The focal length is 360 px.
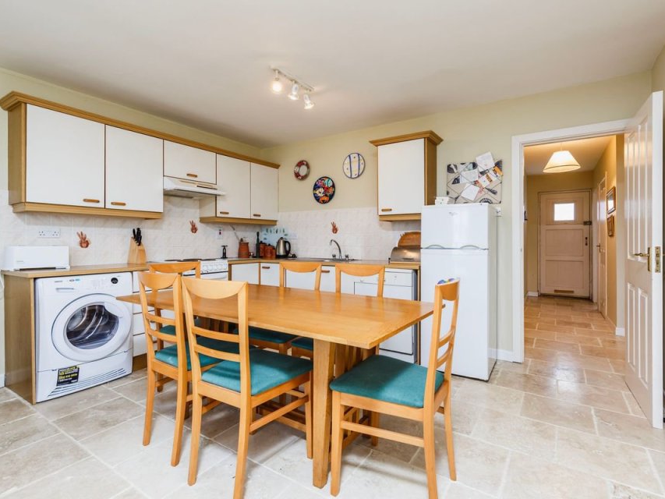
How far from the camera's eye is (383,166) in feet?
12.1

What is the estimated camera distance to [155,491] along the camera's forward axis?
1638mm

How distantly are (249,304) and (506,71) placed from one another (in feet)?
8.55

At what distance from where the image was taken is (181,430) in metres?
1.79

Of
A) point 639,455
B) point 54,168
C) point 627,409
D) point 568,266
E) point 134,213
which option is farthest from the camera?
point 568,266

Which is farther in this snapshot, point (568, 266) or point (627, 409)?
point (568, 266)

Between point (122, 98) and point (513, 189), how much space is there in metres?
3.68

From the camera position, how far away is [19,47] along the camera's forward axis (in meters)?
2.55

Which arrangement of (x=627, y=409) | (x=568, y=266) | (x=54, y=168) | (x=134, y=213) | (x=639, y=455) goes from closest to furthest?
(x=639, y=455)
(x=627, y=409)
(x=54, y=168)
(x=134, y=213)
(x=568, y=266)

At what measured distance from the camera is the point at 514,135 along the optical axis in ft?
10.6

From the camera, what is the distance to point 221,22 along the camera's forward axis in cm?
222

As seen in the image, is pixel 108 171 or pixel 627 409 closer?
pixel 627 409

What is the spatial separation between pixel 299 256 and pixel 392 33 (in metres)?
2.98

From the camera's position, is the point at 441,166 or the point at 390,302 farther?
the point at 441,166

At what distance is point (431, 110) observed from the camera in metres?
3.59

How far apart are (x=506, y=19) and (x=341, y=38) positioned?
1.02m

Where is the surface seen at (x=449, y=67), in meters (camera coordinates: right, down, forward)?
(0.90, -1.40, 2.71)

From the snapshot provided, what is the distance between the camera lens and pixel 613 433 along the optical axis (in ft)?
6.56

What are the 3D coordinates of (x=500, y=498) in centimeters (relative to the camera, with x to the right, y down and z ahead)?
(73, 108, 153)

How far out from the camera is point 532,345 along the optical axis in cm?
370

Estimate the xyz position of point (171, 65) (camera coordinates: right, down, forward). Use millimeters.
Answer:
(-1208, -1388, 2763)

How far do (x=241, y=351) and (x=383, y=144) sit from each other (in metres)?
2.79

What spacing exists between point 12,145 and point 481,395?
3.98 meters
